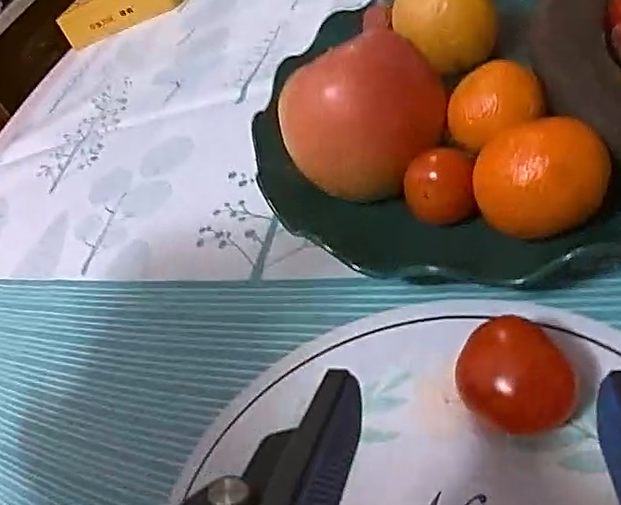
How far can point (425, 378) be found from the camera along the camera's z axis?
0.180 meters

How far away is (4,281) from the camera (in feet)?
1.156

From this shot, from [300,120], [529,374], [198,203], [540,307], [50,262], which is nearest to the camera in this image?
[529,374]

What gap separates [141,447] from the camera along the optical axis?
216 mm

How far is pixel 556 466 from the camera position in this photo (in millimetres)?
143

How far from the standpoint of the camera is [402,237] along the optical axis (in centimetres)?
20.4

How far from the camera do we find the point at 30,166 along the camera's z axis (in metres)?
0.451

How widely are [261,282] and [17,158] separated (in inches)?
14.73

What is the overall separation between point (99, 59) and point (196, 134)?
11.42 inches

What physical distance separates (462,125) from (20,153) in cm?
44.5

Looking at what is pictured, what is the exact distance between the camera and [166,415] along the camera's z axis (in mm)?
220

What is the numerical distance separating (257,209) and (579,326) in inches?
6.32

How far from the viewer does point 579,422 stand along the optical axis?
14.7cm

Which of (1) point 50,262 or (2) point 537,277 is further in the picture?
(1) point 50,262

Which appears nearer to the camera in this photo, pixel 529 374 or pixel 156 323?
pixel 529 374

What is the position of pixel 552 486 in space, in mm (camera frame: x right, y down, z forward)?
(64, 68, 140)

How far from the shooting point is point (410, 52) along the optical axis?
0.670ft

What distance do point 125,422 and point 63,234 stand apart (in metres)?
0.166

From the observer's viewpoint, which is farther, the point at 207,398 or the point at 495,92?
the point at 207,398

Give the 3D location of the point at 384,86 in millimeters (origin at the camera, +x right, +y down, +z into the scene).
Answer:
(25, -60, 197)

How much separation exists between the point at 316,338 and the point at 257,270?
0.050m

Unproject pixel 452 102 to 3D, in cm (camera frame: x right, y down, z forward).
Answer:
(5.3, -5.8, 20.9)

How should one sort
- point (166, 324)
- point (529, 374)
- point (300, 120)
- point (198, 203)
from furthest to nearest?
point (198, 203), point (166, 324), point (300, 120), point (529, 374)
